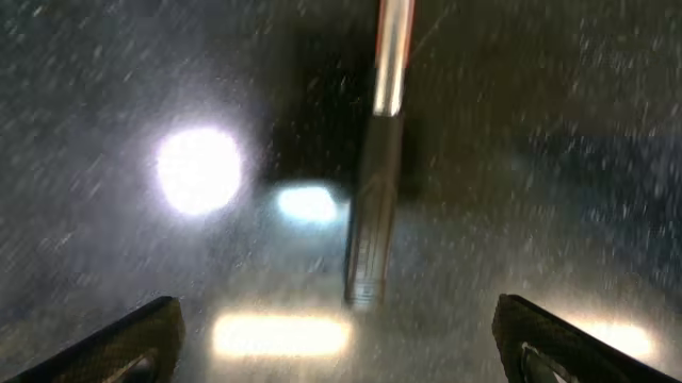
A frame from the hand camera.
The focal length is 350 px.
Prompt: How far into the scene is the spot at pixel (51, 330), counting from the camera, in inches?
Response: 6.2 inches

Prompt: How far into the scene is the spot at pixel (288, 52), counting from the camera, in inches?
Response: 4.7 inches

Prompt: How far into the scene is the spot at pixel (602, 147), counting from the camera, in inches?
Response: 5.3 inches

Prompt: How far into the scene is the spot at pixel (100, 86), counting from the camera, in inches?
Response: 4.8 inches

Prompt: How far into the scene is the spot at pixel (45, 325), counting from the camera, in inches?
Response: 6.1 inches

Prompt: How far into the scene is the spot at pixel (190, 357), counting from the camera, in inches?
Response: 6.5 inches

